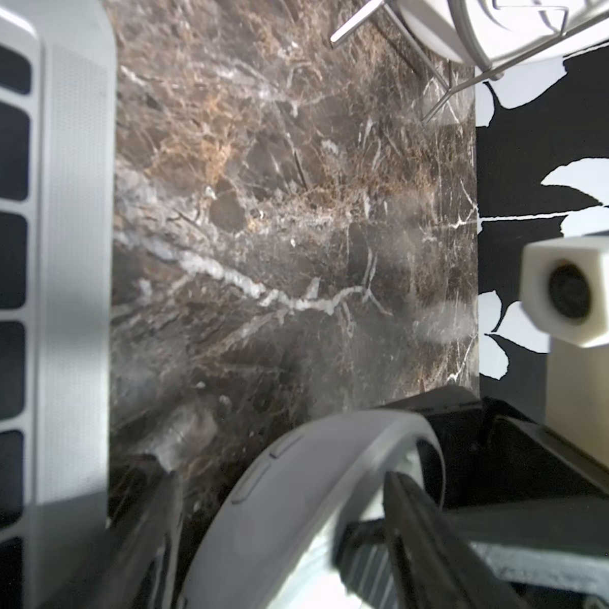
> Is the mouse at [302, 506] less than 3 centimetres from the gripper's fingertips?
Yes
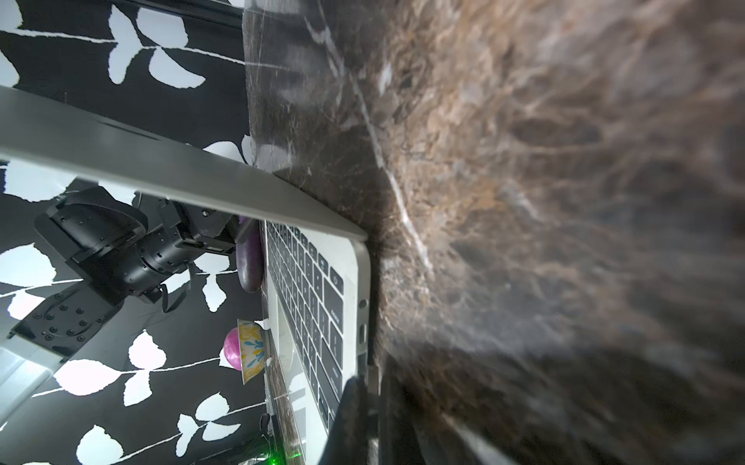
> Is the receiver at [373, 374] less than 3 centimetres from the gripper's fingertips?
Yes
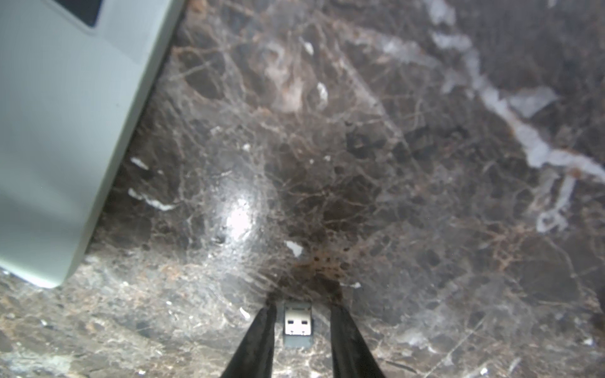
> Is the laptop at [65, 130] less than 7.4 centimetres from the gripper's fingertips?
No
